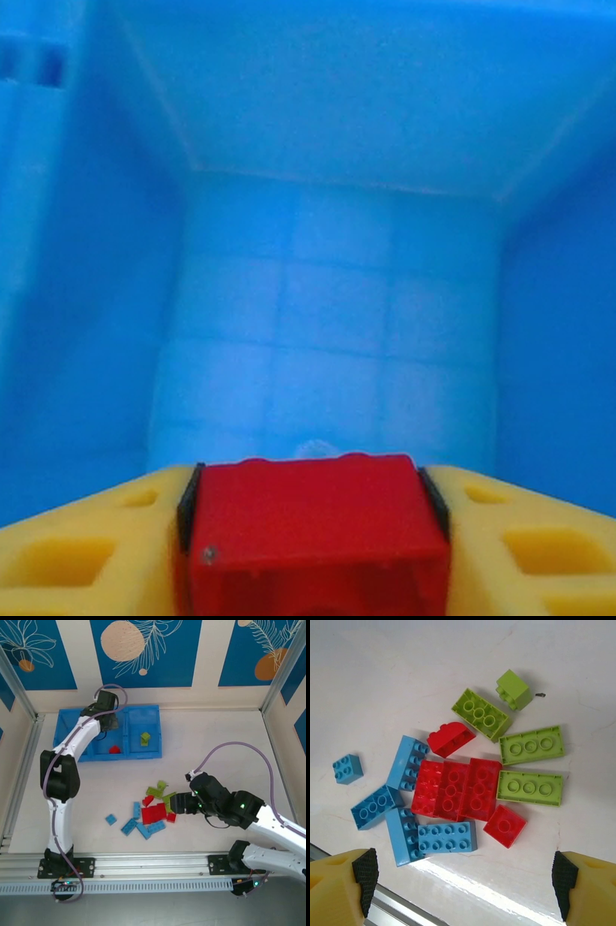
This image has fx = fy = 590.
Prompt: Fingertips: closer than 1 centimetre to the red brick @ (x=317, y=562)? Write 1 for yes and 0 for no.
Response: 0

